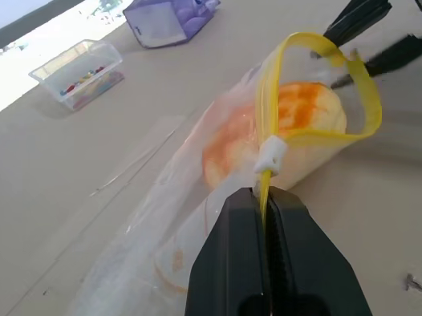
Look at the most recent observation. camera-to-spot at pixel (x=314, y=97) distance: 170 mm.
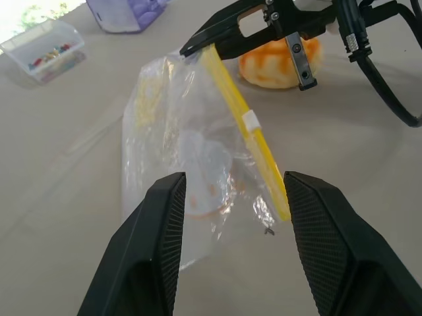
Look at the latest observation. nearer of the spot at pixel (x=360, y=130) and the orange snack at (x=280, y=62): The spot at pixel (x=360, y=130).
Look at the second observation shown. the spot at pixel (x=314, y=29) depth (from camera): 195 mm.
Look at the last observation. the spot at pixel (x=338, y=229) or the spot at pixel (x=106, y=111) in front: The spot at pixel (x=338, y=229).
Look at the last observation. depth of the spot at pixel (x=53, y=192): 254 mm.
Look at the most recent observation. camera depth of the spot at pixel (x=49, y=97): 364 mm.
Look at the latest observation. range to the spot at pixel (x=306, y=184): 82 mm.
